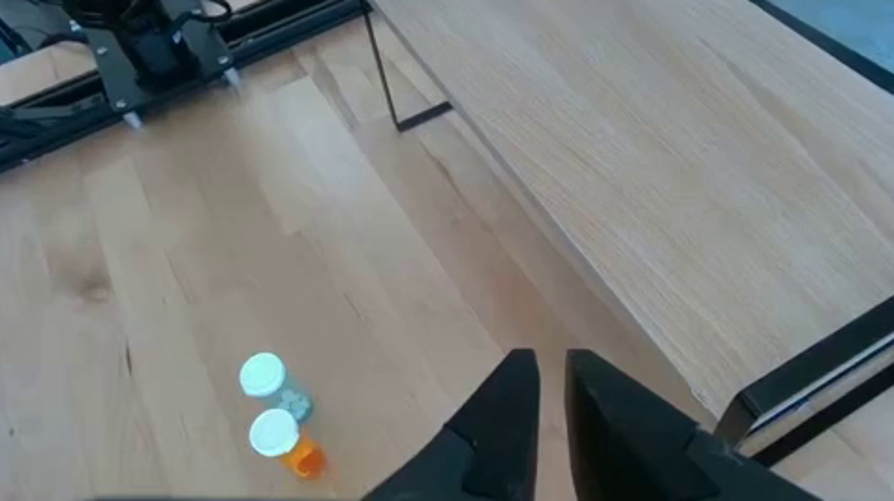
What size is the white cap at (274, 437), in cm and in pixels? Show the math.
Physical size ≈ 2.7 cm
Edge pixels: (274, 409), (274, 456)
Size in pixels = 456 - 409 = 47 px
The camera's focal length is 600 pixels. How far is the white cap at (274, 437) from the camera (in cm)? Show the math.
Depth = focal length × physical size / size in pixels = 600 × 2.7 / 47 = 34.5 cm
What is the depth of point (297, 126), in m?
0.584
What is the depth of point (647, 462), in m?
0.065
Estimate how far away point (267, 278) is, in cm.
48.5
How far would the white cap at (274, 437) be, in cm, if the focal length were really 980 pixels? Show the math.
Depth = focal length × physical size / size in pixels = 980 × 2.7 / 47 = 56.3 cm
